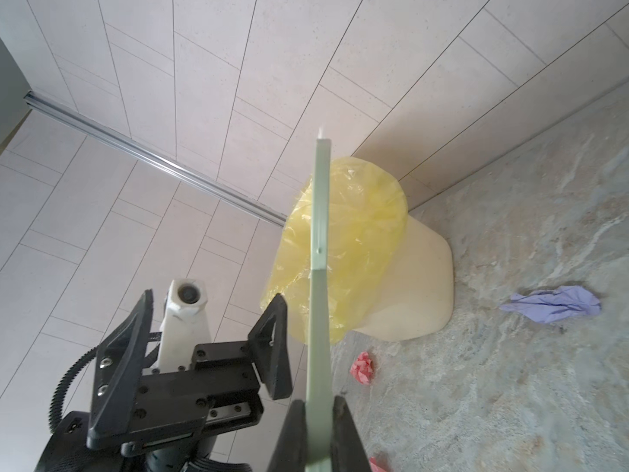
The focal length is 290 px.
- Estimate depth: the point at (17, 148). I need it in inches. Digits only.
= 30.8
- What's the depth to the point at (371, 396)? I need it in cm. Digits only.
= 57.0
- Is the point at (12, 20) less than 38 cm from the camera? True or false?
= false
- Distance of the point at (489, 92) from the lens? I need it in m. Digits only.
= 0.458
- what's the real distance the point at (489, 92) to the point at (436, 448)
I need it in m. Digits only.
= 0.497
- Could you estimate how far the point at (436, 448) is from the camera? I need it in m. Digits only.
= 0.400
